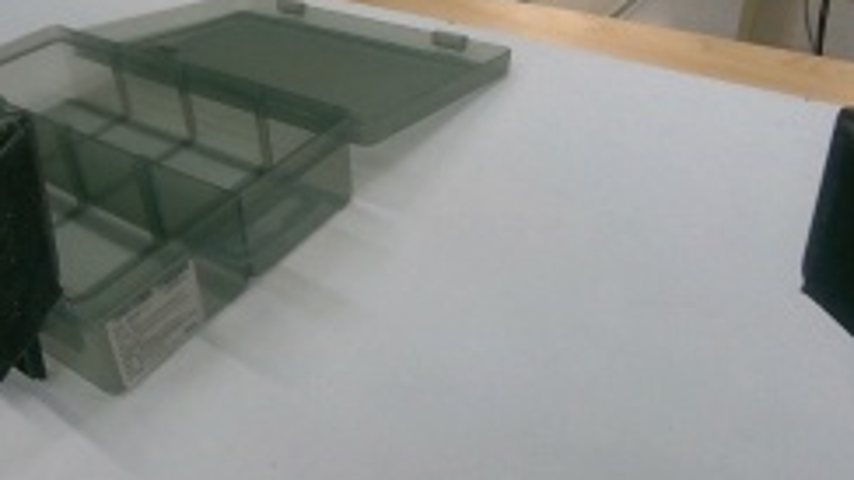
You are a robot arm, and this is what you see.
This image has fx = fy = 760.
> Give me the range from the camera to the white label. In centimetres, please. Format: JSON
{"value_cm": 23.9}
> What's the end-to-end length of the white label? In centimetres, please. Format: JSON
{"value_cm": 3.2}
